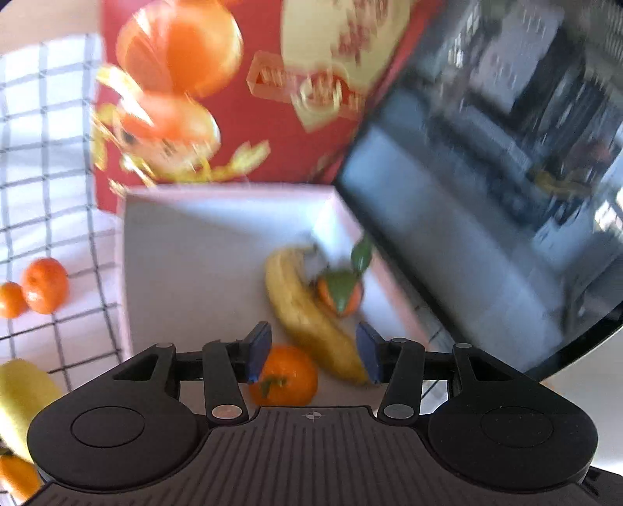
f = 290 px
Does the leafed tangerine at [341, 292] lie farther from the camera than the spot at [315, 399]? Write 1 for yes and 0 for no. 1
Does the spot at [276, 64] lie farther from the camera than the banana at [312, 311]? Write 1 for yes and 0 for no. 0
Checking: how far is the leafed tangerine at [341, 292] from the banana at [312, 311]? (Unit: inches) 1.2
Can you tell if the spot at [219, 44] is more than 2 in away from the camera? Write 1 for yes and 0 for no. 1
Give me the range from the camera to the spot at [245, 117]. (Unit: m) 0.196
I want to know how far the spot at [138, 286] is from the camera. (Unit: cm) 20.1
